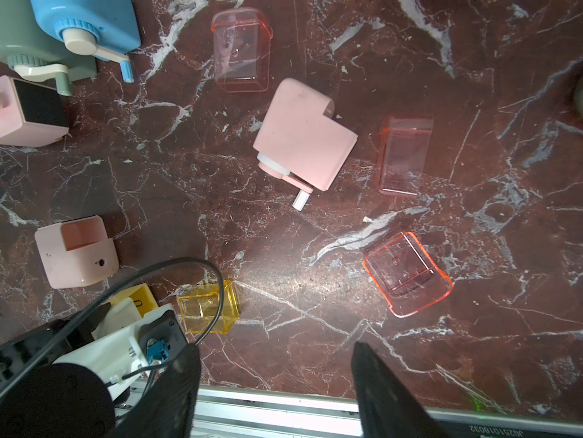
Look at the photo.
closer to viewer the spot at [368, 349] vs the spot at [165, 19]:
The spot at [368, 349].
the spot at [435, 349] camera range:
27 cm.
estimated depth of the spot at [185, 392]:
8 cm.
